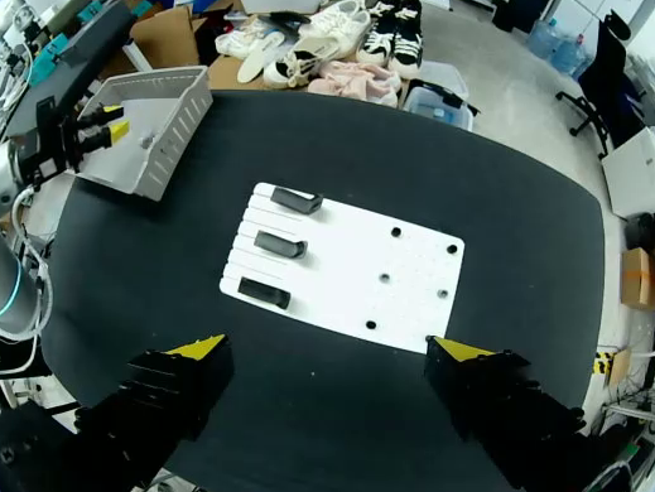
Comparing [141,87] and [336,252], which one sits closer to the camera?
[336,252]

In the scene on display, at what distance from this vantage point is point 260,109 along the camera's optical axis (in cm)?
40.1

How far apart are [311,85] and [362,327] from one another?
0.655 m

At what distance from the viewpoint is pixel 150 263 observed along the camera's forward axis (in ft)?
1.154

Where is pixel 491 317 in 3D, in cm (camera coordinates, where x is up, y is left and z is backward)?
(-10.2, -23.1, -31.5)

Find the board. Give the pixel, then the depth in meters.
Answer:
[413,292], 0.321 meters

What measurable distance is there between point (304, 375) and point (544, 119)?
2122 mm

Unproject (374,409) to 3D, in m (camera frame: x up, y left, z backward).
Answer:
(-0.215, -0.061, -0.299)

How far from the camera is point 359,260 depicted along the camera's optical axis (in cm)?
33.2

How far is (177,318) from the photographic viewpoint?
333 mm

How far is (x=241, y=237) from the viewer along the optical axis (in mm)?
344

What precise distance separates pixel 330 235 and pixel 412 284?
122 mm

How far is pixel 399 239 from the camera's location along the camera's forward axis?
336 mm

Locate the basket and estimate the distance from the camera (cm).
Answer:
(148, 115), 42.0 cm

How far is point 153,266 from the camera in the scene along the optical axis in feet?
1.149

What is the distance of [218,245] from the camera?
1.157ft

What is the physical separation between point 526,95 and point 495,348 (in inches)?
79.61

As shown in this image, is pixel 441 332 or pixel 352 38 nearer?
pixel 441 332

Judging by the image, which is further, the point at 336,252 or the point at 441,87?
the point at 441,87
